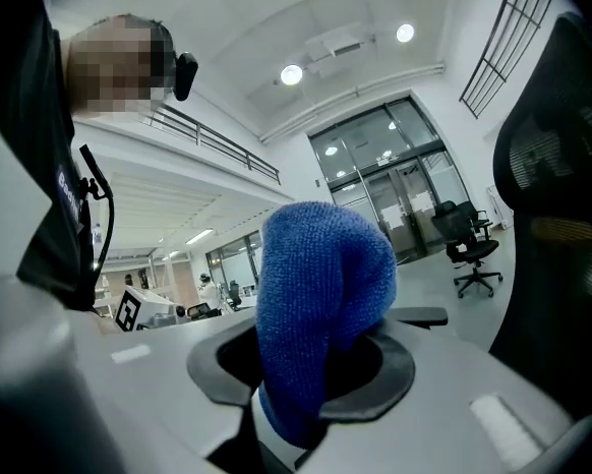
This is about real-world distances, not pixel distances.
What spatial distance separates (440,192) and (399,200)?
1179 millimetres

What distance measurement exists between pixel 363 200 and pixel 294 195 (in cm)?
190.4

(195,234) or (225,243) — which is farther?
(225,243)

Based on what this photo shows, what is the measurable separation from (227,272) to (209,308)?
424.2 centimetres

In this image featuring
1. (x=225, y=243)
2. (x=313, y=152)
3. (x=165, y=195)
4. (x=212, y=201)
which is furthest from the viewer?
(x=225, y=243)

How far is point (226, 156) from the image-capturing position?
267.7cm

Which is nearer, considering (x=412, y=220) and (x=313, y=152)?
(x=412, y=220)

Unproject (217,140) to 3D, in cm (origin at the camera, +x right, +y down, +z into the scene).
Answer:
(-149.3, -177.9, 241.7)

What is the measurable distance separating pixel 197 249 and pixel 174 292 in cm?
597.1

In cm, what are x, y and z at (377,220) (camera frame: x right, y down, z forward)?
(207.8, -42.0, 358.8)

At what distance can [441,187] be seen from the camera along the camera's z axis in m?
2.88

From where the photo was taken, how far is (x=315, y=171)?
4.00 m

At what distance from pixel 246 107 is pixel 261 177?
8.616ft

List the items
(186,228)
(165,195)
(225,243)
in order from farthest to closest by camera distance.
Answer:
(225,243) > (186,228) > (165,195)

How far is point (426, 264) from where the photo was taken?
8.674ft

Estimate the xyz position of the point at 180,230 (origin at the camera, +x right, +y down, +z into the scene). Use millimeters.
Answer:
(-3055, -153, 3556)

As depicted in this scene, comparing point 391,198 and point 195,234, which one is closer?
point 391,198

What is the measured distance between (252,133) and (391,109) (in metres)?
4.24

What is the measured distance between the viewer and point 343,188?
3.96 metres

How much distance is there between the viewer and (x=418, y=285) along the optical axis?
2.06m

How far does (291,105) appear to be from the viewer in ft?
12.85

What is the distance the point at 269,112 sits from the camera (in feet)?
13.14

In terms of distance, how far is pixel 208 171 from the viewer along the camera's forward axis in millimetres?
1884
